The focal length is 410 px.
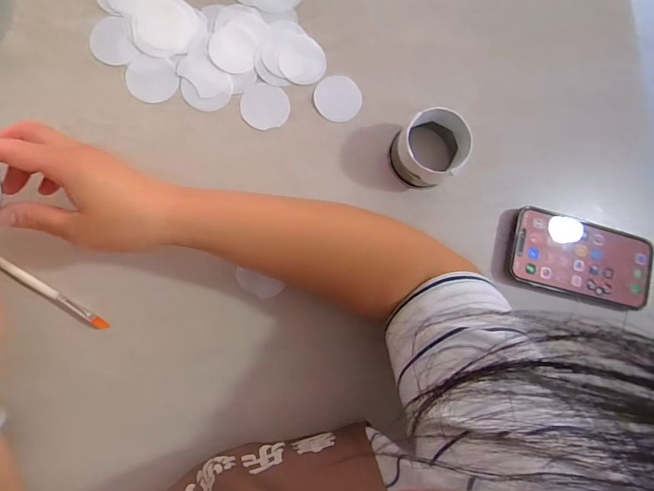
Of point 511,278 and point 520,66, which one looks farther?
point 520,66

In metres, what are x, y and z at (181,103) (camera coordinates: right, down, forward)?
(-0.144, -0.140, 0.404)

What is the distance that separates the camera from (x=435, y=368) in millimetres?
298

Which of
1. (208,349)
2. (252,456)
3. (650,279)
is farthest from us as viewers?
(650,279)

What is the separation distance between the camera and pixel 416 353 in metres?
0.300

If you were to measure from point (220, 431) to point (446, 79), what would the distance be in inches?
16.52

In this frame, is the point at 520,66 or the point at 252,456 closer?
the point at 252,456

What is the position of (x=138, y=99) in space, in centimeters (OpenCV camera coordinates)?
(-18.4, -14.2, 40.0)

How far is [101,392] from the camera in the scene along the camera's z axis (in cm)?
37.8

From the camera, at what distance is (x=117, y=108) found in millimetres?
397

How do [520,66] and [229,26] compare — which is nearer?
[229,26]

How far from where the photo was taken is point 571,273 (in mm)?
422

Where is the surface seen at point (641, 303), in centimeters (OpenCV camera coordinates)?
(33.1, 6.1, 43.4)

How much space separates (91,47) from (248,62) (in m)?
0.152

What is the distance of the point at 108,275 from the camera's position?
38.3 centimetres

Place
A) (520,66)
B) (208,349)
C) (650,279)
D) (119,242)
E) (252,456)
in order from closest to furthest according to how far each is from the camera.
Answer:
(119,242) < (252,456) < (208,349) < (650,279) < (520,66)

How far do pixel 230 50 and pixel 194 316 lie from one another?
0.265 meters

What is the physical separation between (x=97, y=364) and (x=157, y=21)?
334 millimetres

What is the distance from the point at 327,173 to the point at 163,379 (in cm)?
25.4

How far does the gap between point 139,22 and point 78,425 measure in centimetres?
38.2

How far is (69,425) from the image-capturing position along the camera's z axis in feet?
1.204

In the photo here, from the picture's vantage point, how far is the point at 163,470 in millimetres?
376

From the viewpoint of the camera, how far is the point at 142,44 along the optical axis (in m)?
0.401
